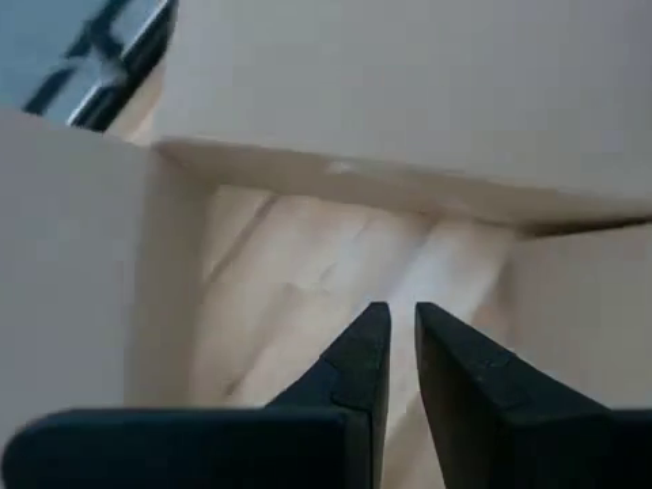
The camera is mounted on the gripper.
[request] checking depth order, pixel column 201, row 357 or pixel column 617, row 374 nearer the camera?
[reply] Pixel column 617, row 374
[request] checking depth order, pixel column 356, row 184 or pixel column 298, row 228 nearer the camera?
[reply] Pixel column 356, row 184
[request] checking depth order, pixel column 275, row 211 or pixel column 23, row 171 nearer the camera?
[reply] Pixel column 23, row 171
